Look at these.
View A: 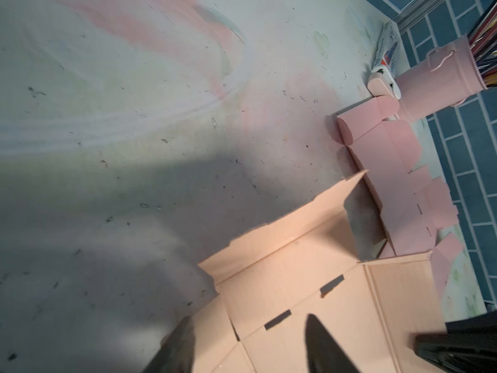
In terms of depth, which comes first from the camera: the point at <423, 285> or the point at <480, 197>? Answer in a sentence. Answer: I'd say the point at <423, 285>.
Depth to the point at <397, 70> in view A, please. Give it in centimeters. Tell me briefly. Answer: Depth: 50.6 cm.
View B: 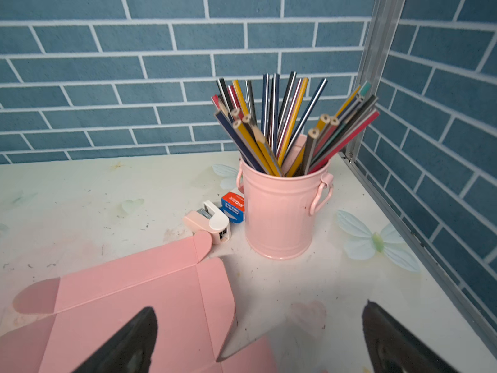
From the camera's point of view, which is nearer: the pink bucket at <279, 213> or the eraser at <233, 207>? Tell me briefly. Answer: Closer: the pink bucket
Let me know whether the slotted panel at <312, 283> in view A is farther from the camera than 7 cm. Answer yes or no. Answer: Yes.
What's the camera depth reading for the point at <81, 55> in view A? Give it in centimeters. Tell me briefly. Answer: 14.7 cm or so.
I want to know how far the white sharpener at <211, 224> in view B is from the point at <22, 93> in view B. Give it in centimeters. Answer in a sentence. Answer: That's roughly 45.5 cm.
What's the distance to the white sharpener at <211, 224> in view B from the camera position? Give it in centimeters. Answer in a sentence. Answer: The white sharpener at <211, 224> in view B sits about 27.1 cm away.
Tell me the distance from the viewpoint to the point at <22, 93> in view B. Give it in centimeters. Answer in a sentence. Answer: Its depth is about 41.9 cm.
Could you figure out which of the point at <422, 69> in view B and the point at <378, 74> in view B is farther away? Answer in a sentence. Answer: The point at <378, 74> in view B is farther.
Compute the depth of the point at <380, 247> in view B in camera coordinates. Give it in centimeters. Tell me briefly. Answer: 26.9 cm, roughly.
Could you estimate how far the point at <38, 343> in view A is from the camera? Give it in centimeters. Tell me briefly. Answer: Estimated at 9.8 cm.
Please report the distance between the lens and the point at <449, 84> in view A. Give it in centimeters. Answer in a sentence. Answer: It's 36.2 cm away.
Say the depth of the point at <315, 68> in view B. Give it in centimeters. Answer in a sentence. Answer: I'd estimate 42.5 cm.
